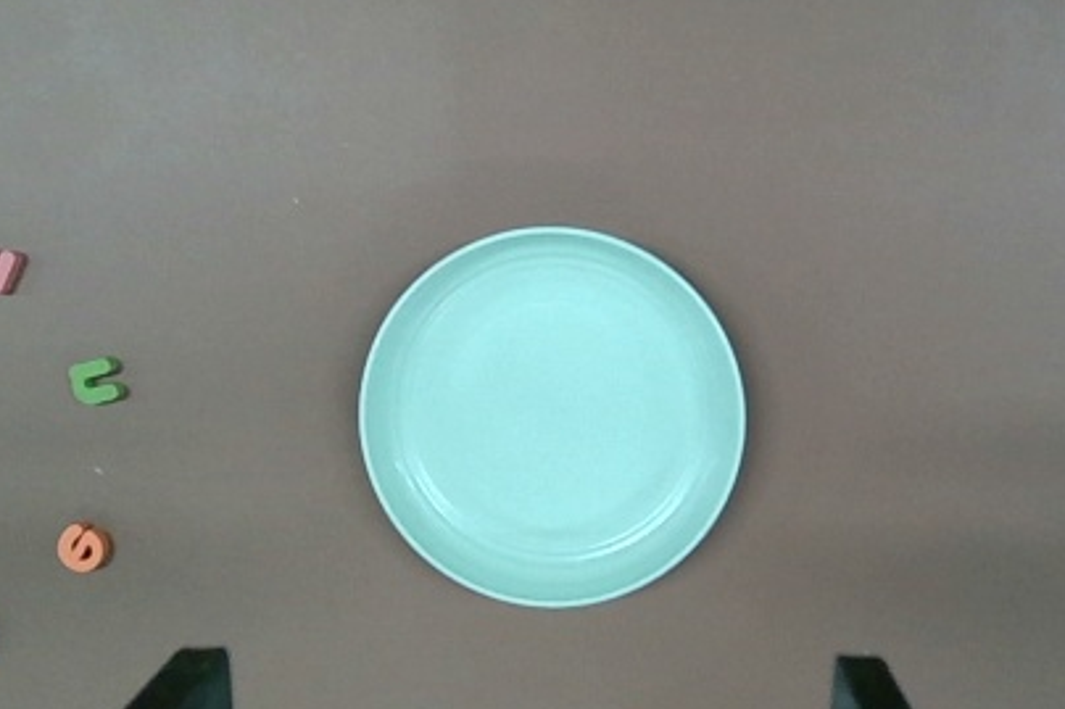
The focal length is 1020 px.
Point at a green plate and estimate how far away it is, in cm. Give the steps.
Location: (552, 420)
Edges: (359, 417), (747, 417)
Size in pixels = 747 - 359 = 388 px
Actual size ≈ 20.0 cm
Depth = focal length · actual size / size in pixels = 1020 · 20.0 / 388 = 52.6 cm
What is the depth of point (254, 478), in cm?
55.9
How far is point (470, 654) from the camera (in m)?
0.563
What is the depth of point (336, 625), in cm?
56.6
